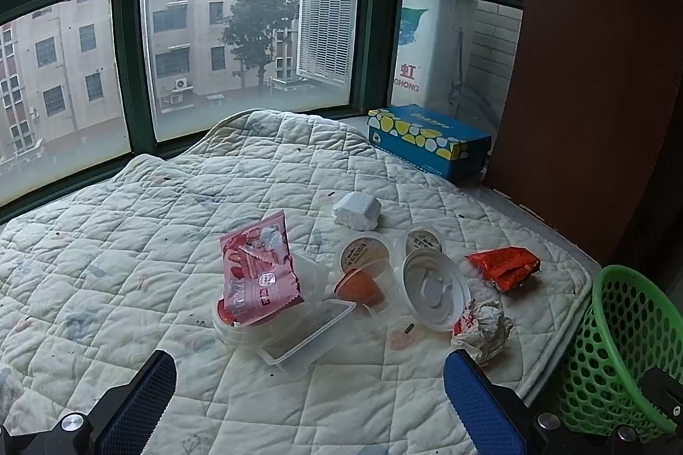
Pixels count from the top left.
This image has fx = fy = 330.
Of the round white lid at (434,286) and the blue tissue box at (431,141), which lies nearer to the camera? The round white lid is nearer.
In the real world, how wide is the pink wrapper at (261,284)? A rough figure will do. Approximately 7 centimetres.
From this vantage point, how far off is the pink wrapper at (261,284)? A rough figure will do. Approximately 30 centimetres.
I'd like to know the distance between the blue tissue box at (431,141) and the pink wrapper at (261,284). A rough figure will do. approx 44 centimetres
